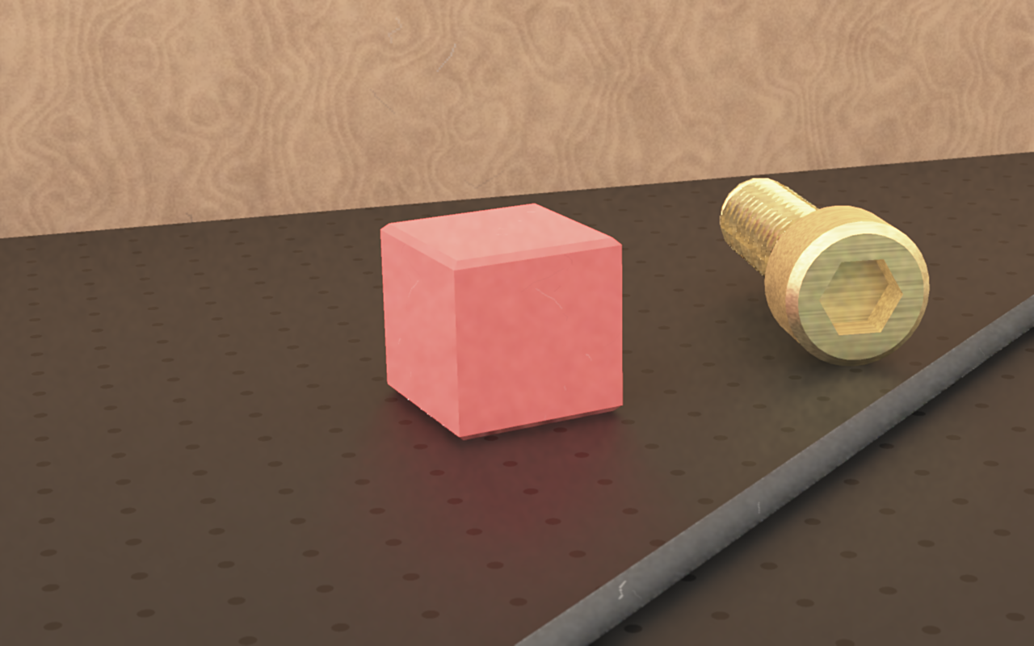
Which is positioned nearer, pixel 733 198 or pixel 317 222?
pixel 733 198

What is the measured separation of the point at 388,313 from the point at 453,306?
3.3 cm

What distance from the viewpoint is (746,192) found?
419 mm

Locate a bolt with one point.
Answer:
[829, 271]

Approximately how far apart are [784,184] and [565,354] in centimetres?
21.2

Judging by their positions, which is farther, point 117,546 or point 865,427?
point 865,427

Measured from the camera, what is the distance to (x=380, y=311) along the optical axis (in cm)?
41.4

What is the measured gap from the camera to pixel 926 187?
52.3 centimetres

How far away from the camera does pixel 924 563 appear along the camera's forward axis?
27.7cm

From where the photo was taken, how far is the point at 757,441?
1.079ft

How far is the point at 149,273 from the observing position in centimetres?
45.0

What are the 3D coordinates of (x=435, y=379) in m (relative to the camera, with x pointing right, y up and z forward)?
(-0.016, -0.011, 0.337)

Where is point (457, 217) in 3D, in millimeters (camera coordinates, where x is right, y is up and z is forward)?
(-12, 21, 353)

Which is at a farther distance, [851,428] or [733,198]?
[733,198]

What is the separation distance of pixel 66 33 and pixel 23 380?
0.14 metres

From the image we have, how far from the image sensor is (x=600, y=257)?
33.4cm

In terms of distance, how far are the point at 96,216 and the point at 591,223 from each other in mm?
138

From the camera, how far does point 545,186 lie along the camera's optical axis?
52.7 centimetres
